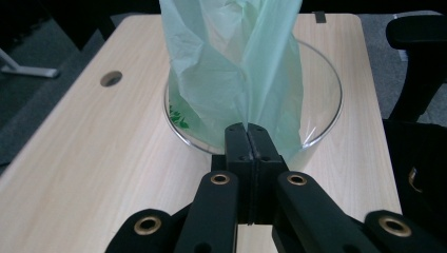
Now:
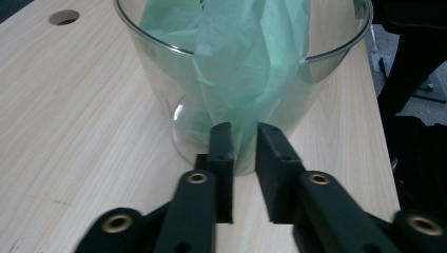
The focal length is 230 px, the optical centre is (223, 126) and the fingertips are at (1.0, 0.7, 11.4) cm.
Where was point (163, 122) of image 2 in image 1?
[200, 166]
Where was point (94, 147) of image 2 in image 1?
[151, 190]
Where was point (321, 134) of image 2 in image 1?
[331, 162]
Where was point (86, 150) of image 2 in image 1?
[146, 193]
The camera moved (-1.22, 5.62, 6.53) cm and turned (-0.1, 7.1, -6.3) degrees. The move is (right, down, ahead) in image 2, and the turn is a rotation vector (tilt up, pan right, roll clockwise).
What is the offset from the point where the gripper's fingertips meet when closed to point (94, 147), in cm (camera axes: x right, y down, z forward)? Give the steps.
Same point in image 1: (151, 190)
Lens distortion: small
Without the rotation = (151, 190) rotated by (0.1, -7.1, 6.3) degrees = (111, 182)
Disparity in y = 182 - 147 = 35 px
Pixels from centre = 182 - 126 = 56 px
Depth = (focal length * move down - pixels from centre * move ahead) / disparity = (230 * 5.62 - 56 * 6.53) / 35 = (1292.6 - 365.68) / 35 = 926.92 / 35 = 26.5 cm
Right of the camera ≈ -15.1 cm
Down from the camera ≈ 2.4 cm
From the fingertips = (right, down, depth) - fingertips = (-15.1, 2.4, 26.5) - (1.0, 0.7, 11.4) = (-16.1, 1.7, 15.1) cm
Between the fingers? no
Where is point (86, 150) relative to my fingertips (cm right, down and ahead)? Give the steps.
Same point in image 1: (146, 193)
Lens distortion: small
Without the rotation = (146, 193) rotated by (0.1, -7.1, 6.3) degrees = (105, 185)
Disparity in y = 185 - 150 = 35 px
Pixels from centre = 185 - 126 = 59 px
Depth = (focal length * move down - pixels from centre * move ahead) / disparity = (230 * 5.62 - 59 * 6.53) / 35 = (1292.6 - 385.27) / 35 = 907.33 / 35 = 25.9 cm
Right of the camera ≈ -15.6 cm
Down from the camera ≈ 2.7 cm
From the fingertips = (right, down, depth) - fingertips = (-15.6, 2.7, 25.9) - (1.0, 0.7, 11.4) = (-16.6, 2.0, 14.5) cm
Between the fingers? no
